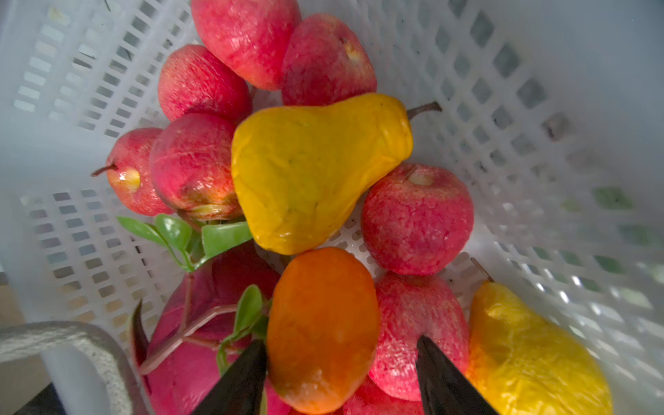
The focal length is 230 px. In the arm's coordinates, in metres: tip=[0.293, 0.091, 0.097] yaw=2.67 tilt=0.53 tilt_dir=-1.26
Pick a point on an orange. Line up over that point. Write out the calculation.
Orange: pixel (323, 323)
Going straight down, the gripper lands at: (334, 349)
Error right in the picture: about 0.004 m
Error up in the picture: about 0.021 m
Picture right, in the arm's axes = (cos(yaw), sin(yaw)) = (cos(2.67), sin(2.67)) = (-0.891, 0.454)
Picture up, in the arm's axes = (-sin(yaw), cos(yaw)) = (-0.454, -0.891)
Move = error right * picture right + error up * picture up = 0.004 * (-0.891, 0.454) + 0.021 * (-0.454, -0.891) = (-0.013, -0.017) m
Goal = tip + move = (0.293, 0.091) + (-0.013, -0.017) = (0.280, 0.074) m
Distance to move = sqrt((-0.013)^2 + (-0.017)^2) = 0.021 m
Lined up before the move (within 0.02 m)? 0.021 >= 0.02, so no
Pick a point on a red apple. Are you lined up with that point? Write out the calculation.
Red apple: pixel (413, 323)
Going straight down, the gripper lands at: (334, 349)
Error right in the picture: about 0.029 m
Error up in the picture: about 0.003 m
Picture right, in the arm's axes = (cos(yaw), sin(yaw)) = (cos(2.67), sin(2.67)) = (-0.891, 0.454)
Picture up, in the arm's axes = (-sin(yaw), cos(yaw)) = (-0.454, -0.891)
Move = error right * picture right + error up * picture up = 0.029 * (-0.891, 0.454) + 0.003 * (-0.454, -0.891) = (-0.027, 0.010) m
Goal = tip + move = (0.293, 0.091) + (-0.027, 0.010) = (0.266, 0.101) m
Distance to move = sqrt((-0.027)^2 + 0.010^2) = 0.029 m
Lined up (within 0.02 m)? 0.029 >= 0.02, so no
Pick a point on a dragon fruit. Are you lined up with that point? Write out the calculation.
Dragon fruit: pixel (178, 374)
Going straight down, the gripper lands at: (334, 349)
Error right in the picture: about -0.075 m
Error up in the picture: about -0.022 m
Picture right, in the arm's axes = (cos(yaw), sin(yaw)) = (cos(2.67), sin(2.67)) = (-0.891, 0.454)
Picture up, in the arm's axes = (-sin(yaw), cos(yaw)) = (-0.454, -0.891)
Move = error right * picture right + error up * picture up = -0.075 * (-0.891, 0.454) + (-0.022) * (-0.454, -0.891) = (0.077, -0.014) m
Goal = tip + move = (0.293, 0.091) + (0.077, -0.014) = (0.370, 0.077) m
Distance to move = sqrt(0.077^2 + (-0.014)^2) = 0.078 m
Lined up (within 0.02 m)? 0.078 >= 0.02, so no
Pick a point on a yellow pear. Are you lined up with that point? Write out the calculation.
Yellow pear: pixel (315, 168)
Going straight down, the gripper lands at: (334, 349)
Error right in the picture: about -0.006 m
Error up in the picture: about 0.067 m
Picture right, in the arm's axes = (cos(yaw), sin(yaw)) = (cos(2.67), sin(2.67)) = (-0.891, 0.454)
Picture up, in the arm's axes = (-sin(yaw), cos(yaw)) = (-0.454, -0.891)
Move = error right * picture right + error up * picture up = -0.006 * (-0.891, 0.454) + 0.067 * (-0.454, -0.891) = (-0.025, -0.062) m
Goal = tip + move = (0.293, 0.091) + (-0.025, -0.062) = (0.268, 0.029) m
Distance to move = sqrt((-0.025)^2 + (-0.062)^2) = 0.067 m
Lined up (within 0.02 m)? 0.067 >= 0.02, so no
